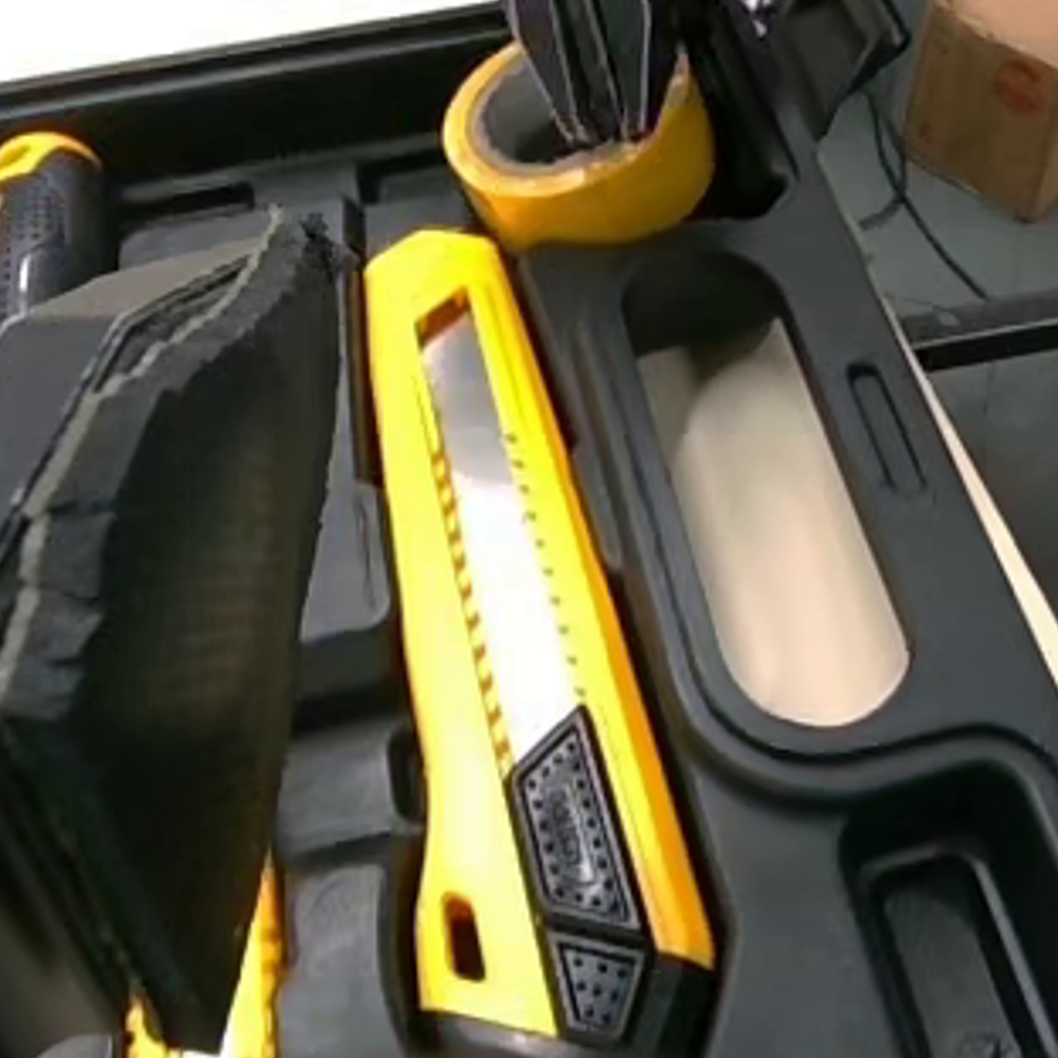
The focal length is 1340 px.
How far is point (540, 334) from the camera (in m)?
0.22
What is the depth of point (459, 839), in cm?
17.1
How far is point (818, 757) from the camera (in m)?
0.17
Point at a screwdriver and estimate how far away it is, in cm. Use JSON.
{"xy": [32, 235], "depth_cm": 22.2}
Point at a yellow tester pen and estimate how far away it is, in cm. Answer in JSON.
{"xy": [561, 920], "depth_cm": 16.4}
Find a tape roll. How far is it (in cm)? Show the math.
Position in the image: (615, 194)
Endpoints: (445, 149), (710, 149)
Apparent span = 710 − 445 = 265 px
Actual span ≈ 4.5 cm
Depth = focal length × actual span / apparent span = 1340 × 4.5 / 265 = 22.8 cm
